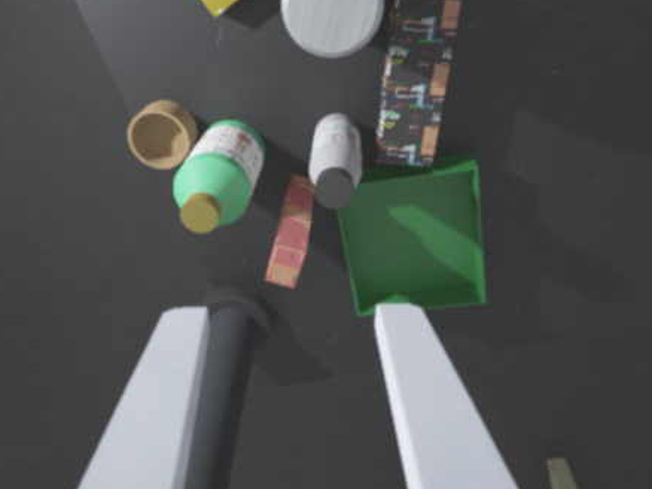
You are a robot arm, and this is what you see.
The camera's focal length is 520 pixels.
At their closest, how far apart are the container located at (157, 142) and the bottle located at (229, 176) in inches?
0.2 in.
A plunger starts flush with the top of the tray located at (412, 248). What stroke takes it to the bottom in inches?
1.2 in.
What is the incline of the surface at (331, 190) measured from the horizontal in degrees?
0°.
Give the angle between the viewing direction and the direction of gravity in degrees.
33°.
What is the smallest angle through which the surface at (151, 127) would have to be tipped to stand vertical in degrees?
90°.
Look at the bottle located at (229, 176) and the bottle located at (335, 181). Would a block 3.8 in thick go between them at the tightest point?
No.
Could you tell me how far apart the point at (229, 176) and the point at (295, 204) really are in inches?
3.0 in.
